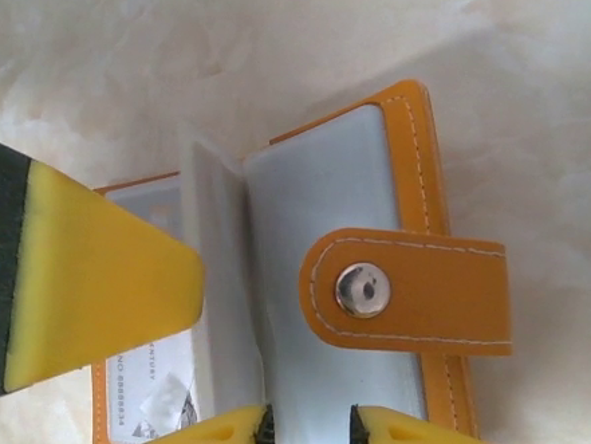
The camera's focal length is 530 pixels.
> please estimate depth for the stitched orange card holder at (410, 160)
[cm] A rough figure will do. Leave out the unit.
12
> Is it the point at (192, 419) or the point at (54, 381) that's farther from the camera?
point at (54, 381)
> How far is the point at (95, 188) from where the picture was taken in cm? A rough figure will do. Leave out the unit.
23
> Could you estimate how far the point at (14, 349) is from the camera in cm? A rough figure will do. Leave out the unit.
8
